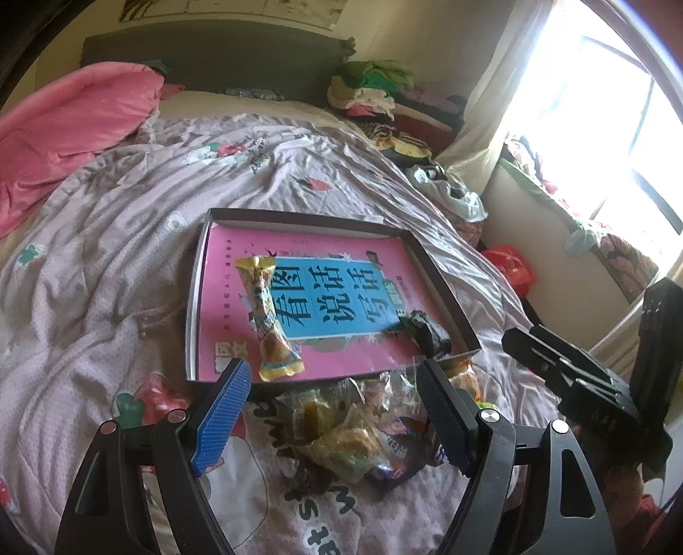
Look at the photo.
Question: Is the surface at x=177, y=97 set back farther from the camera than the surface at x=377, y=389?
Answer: yes

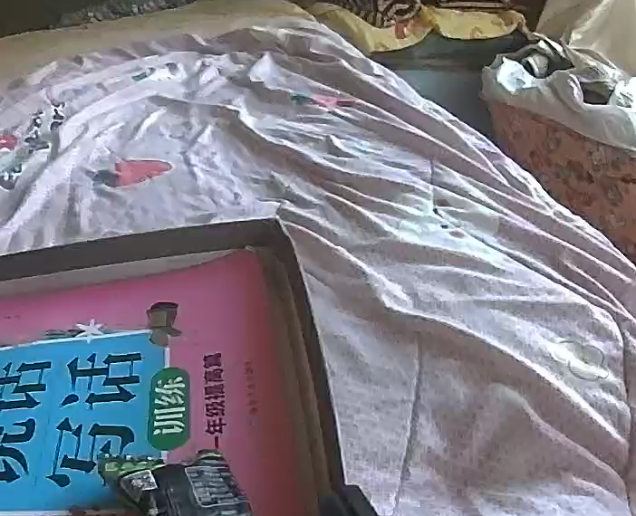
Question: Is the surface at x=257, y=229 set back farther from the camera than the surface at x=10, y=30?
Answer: no

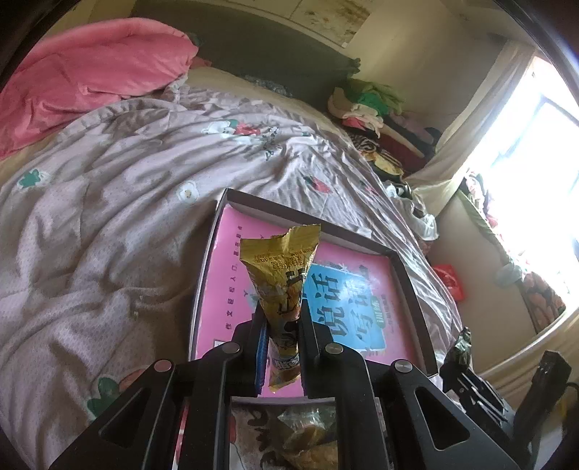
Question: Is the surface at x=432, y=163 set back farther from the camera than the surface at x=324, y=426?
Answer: yes

